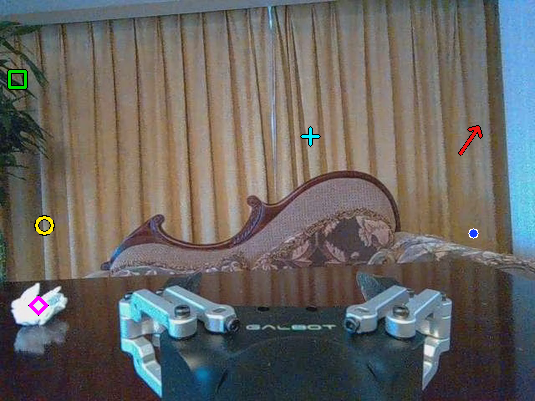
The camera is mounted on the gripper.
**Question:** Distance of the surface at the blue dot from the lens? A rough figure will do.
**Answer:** 8 feet.

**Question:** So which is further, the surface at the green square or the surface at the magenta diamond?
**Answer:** The surface at the green square.

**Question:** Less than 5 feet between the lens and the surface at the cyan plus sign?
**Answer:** No.

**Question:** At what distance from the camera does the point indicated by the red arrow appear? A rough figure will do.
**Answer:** 8 feet.

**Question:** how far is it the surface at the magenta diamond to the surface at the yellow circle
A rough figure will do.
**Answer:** 8 feet.

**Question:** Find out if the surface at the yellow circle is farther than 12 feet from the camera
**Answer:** No.

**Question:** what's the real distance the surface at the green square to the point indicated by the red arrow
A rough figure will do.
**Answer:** 11 feet.

